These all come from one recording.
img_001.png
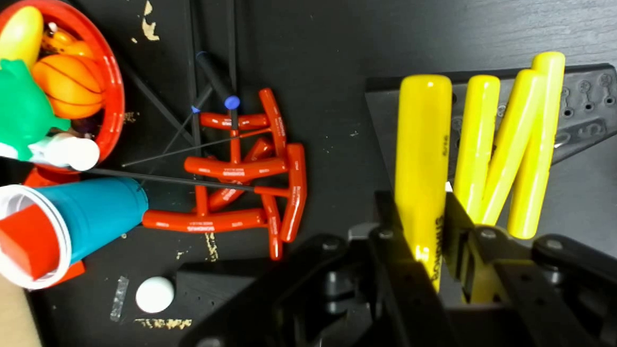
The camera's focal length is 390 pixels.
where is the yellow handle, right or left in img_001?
right
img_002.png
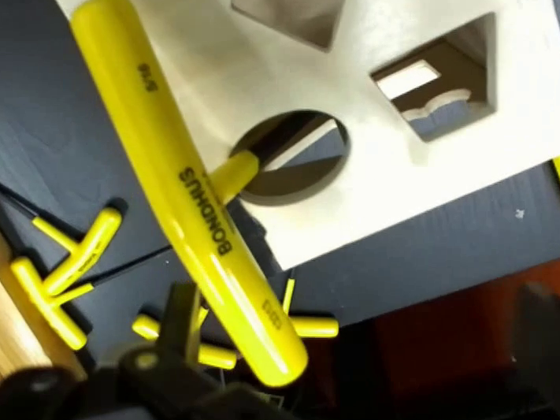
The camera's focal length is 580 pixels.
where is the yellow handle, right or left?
left
